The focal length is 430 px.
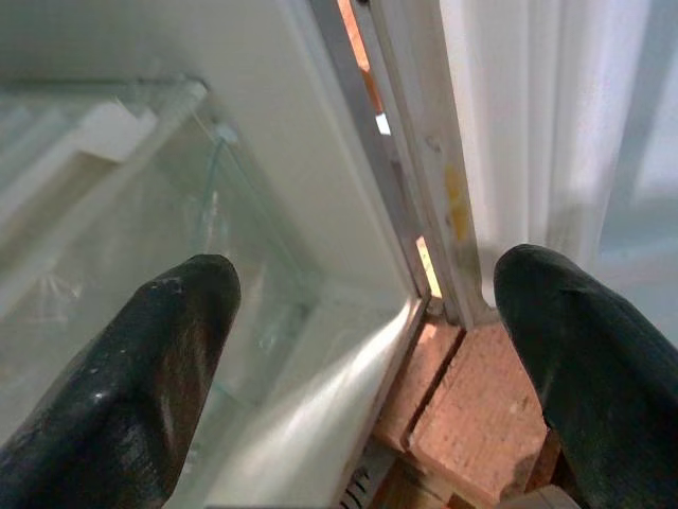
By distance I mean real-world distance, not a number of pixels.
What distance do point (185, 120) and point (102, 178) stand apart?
0.063 metres

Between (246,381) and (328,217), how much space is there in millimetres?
154

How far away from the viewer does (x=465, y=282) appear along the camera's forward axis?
1.066 ft

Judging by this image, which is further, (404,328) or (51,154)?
(404,328)

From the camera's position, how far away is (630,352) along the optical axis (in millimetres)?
63

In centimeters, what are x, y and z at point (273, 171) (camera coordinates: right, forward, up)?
(-4.8, 29.5, 5.7)

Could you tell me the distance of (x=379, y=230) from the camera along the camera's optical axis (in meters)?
0.303

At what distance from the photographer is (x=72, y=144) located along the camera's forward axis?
19.9 cm

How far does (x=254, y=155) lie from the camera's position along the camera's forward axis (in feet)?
0.941

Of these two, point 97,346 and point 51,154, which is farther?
point 51,154

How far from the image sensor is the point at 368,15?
18.2 cm

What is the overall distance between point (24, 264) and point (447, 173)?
0.710ft

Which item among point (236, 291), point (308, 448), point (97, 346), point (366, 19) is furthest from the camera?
point (308, 448)

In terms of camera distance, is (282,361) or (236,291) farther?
(282,361)

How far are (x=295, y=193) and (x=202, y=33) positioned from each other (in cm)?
12.0

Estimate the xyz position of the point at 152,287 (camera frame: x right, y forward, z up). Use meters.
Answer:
(-0.033, 0.075, -0.006)

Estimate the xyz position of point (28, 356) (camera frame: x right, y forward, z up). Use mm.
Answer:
(-157, 213, -51)

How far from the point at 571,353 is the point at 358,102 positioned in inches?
7.28

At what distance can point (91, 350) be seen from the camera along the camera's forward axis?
0.206ft

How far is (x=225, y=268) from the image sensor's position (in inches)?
3.70

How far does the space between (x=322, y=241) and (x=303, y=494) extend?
187 mm

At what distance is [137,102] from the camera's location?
0.789ft

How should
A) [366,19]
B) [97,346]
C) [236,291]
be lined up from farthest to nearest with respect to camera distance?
[366,19] > [236,291] > [97,346]
